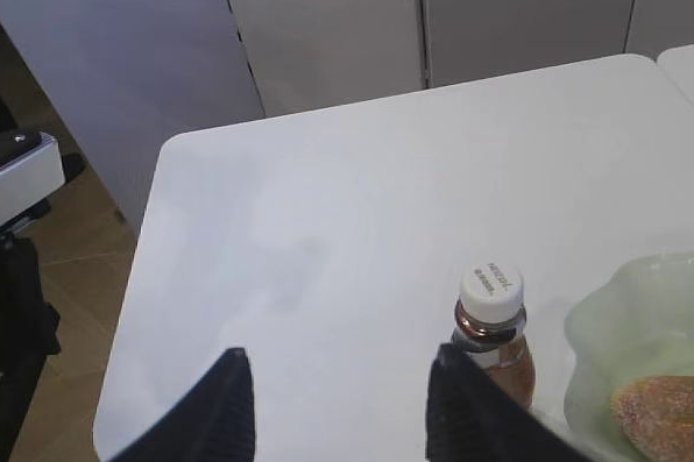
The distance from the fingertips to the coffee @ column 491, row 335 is 20.2 centimetres.
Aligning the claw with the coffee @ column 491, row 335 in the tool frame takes 8.5 centimetres right and 9.8 centimetres down.
